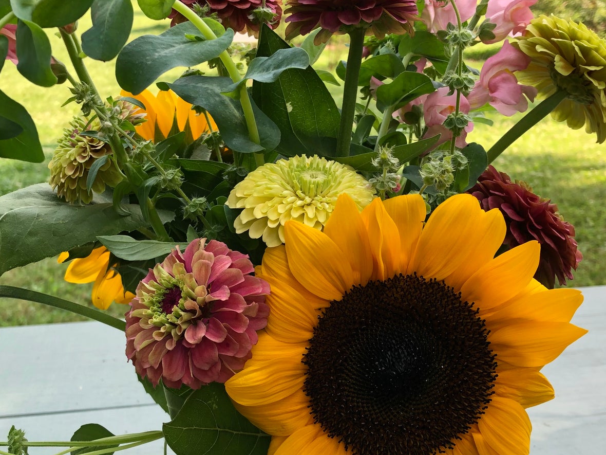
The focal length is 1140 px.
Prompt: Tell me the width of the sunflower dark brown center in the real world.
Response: about 2.5 in

